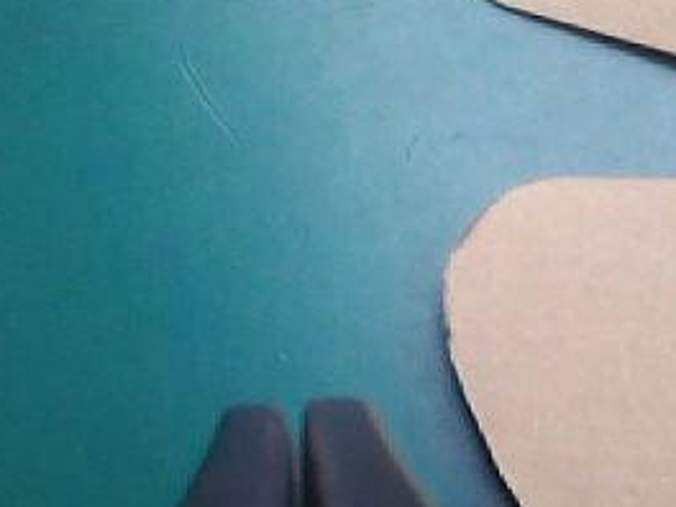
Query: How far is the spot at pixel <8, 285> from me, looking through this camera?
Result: 213 mm.
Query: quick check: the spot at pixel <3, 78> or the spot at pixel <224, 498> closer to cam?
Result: The spot at pixel <224, 498> sits closer.
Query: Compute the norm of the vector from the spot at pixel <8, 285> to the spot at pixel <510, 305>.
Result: They're about 83 mm apart.
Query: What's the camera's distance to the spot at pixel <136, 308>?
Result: It's about 209 mm away.
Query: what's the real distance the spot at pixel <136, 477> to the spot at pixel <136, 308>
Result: It's about 27 mm.
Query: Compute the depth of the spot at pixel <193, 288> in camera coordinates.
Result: It's about 209 mm away.
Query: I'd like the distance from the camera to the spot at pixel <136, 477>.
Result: Depth: 203 mm.
